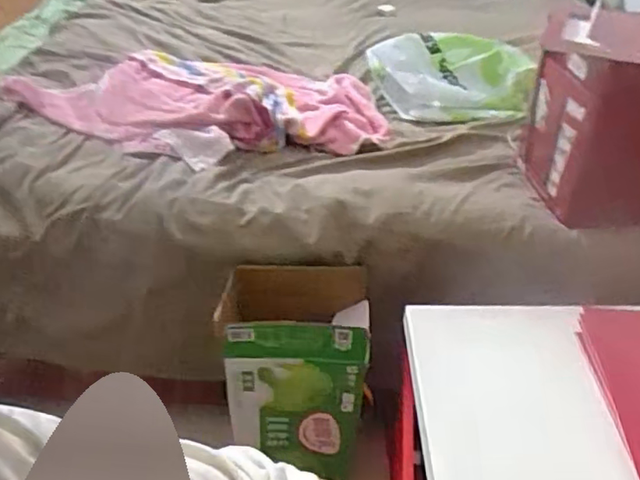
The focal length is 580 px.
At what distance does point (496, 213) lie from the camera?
80.2 cm

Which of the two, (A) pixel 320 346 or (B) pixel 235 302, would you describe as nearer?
(A) pixel 320 346

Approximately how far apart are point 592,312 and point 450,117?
0.632 metres

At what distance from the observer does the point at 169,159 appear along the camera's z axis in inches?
37.06

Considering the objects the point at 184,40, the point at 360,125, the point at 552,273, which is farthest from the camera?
the point at 184,40

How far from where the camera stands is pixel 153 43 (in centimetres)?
133.5

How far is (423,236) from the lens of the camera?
2.589 ft

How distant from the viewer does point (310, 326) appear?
0.709 metres

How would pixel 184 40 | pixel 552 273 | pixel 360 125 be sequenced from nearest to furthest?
pixel 552 273 < pixel 360 125 < pixel 184 40

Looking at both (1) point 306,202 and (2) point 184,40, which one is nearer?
(1) point 306,202

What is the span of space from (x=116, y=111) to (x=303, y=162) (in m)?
0.356

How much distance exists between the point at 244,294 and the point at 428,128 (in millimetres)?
470

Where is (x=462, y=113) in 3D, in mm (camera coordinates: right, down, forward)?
(265, -235, 1085)

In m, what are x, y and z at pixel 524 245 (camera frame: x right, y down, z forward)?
(0.280, 0.008, 0.797)

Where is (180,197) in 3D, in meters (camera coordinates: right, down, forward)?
(-0.197, -0.060, 0.828)

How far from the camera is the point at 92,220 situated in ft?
2.756

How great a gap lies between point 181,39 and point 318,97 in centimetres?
46.2

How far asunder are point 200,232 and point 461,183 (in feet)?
1.291

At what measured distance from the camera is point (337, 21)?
1448 mm

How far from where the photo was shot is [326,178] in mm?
878

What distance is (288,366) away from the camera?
750 mm

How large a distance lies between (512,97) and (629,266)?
437mm

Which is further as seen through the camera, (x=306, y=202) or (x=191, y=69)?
(x=191, y=69)
